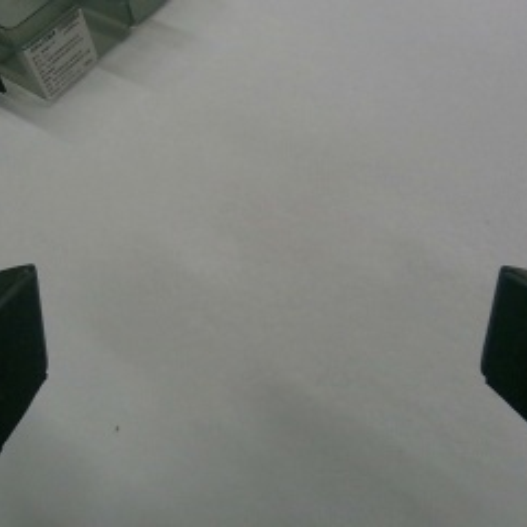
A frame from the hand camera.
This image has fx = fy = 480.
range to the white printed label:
8.6 inches
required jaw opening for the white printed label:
1.3 inches
